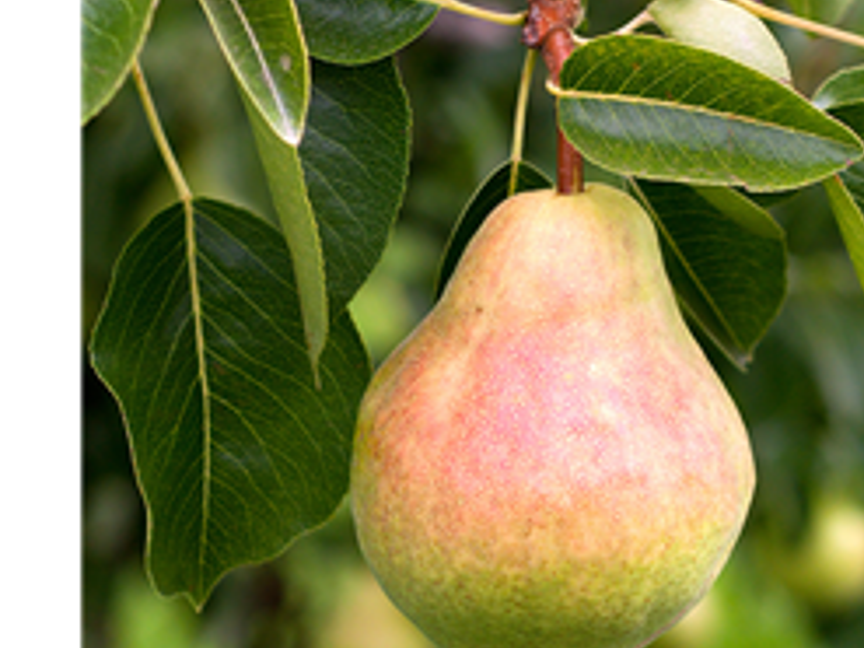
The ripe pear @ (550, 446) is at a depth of 38 centimeters.
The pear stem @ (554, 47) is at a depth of 42 centimeters.
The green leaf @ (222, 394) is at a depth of 43 centimeters.
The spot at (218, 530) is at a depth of 43 centimeters.
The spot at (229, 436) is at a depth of 43 centimeters.
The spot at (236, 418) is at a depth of 43 centimeters.
